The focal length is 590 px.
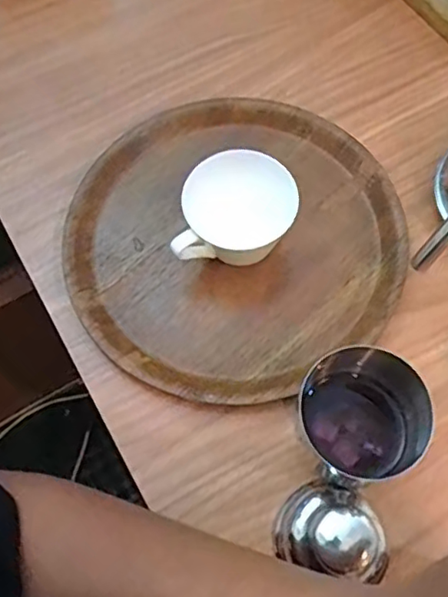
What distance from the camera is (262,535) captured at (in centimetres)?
43.5

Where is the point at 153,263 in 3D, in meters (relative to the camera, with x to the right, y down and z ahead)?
(-0.061, -0.031, 0.509)

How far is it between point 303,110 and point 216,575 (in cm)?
41.8

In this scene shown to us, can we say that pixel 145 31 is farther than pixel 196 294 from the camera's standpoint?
Yes

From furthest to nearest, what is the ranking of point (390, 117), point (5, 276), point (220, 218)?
point (5, 276) → point (390, 117) → point (220, 218)

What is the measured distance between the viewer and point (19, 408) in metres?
1.428

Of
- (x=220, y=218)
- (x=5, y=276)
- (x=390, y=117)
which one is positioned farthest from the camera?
(x=5, y=276)

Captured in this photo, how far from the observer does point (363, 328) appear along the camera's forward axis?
1.580ft

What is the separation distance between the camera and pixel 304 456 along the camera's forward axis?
447 millimetres

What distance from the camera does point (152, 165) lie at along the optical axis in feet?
1.771

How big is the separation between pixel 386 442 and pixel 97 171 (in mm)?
338

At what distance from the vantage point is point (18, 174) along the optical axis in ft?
1.798

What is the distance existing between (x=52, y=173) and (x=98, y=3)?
0.695 ft

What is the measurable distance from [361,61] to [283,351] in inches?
12.96

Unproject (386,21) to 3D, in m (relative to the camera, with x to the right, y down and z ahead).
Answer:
(0.176, -0.300, 0.611)

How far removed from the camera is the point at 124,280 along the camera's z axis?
50.5 centimetres

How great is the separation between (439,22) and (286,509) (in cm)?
50.9

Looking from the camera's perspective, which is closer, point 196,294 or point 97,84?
point 196,294

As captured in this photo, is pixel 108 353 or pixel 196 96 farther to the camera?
pixel 196 96

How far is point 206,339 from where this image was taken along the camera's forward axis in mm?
484

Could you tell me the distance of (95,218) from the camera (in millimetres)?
524

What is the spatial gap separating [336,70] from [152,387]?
0.374m

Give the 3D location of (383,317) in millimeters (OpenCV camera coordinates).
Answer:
(130, 16, 475)
